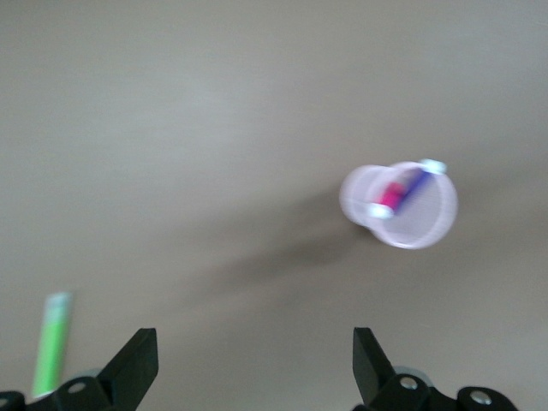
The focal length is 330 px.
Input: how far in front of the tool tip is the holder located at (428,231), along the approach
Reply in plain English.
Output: The approach depth from the fingertips to the holder located at (428,231) is about 192 mm.
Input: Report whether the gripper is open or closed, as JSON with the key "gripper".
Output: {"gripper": "open"}
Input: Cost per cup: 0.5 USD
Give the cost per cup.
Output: 0.5 USD
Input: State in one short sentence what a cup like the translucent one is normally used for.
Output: It is normally used for holding drinks or small items.
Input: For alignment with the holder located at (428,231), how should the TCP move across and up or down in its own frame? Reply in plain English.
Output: To point right at the holder located at (428,231), I need to shift 172 mm right and 22 mm up.
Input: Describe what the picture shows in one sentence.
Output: Two black gripper fingers reach over a plain greyish surface with a green stick-like object with a pale tip at the lower left and a translucent cup holding pink and blue stick-like objects at the right.
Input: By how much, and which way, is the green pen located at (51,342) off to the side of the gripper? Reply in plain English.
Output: The left/right displacement of the green pen located at (51,342) relative to the tool tip is 273 mm left.
